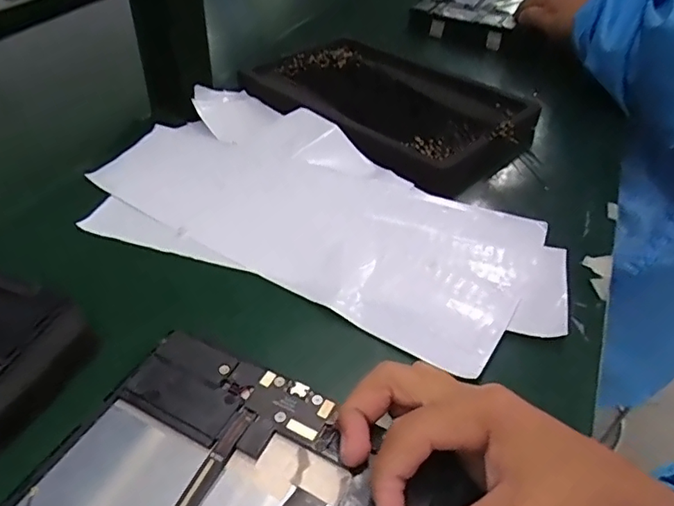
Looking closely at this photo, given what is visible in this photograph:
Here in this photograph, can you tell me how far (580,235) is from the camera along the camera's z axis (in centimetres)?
36.6

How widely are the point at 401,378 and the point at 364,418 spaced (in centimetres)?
2.3

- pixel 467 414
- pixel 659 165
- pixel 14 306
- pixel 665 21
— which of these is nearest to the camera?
pixel 467 414

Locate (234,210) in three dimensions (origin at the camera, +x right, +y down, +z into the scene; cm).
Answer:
(-7.6, -3.1, 39.3)

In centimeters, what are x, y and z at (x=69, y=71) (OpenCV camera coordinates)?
(-45.6, -30.8, 90.4)

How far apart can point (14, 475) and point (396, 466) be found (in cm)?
16.1

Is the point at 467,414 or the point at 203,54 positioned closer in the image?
the point at 467,414

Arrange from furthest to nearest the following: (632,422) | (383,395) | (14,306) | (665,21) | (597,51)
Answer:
(632,422) > (597,51) > (665,21) > (14,306) > (383,395)

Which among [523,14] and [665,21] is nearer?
[665,21]

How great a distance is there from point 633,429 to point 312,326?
103.6cm

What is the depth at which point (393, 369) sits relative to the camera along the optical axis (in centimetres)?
22.9

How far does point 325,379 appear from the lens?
0.287 m

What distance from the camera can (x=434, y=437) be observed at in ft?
0.654

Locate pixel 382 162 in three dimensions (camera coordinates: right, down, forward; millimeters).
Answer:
(35, -70, 413)

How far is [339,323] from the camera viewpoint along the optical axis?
30.4 cm

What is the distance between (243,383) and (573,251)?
0.766ft

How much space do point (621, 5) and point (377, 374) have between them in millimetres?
425

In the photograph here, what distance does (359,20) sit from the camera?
0.971 meters

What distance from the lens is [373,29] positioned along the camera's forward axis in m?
0.953

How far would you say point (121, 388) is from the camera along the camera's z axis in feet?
0.787

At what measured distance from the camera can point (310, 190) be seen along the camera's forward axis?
390 millimetres

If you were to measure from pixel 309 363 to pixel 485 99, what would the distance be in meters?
0.327
